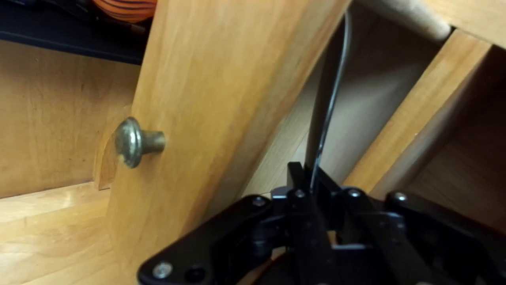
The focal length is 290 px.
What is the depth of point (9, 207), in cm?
30.0
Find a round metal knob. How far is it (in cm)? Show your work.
Position in the image: (137, 141)
Edge pixels: (125, 119), (145, 153)
Span in the image = √((145 − 125)² + (153 − 119)²) = 39 px
Real span ≈ 1.6 cm
Depth = focal length × real span ÷ span in the image = 290 × 1.6 ÷ 39 = 11.9 cm
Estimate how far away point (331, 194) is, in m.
0.131
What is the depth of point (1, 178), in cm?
29.1
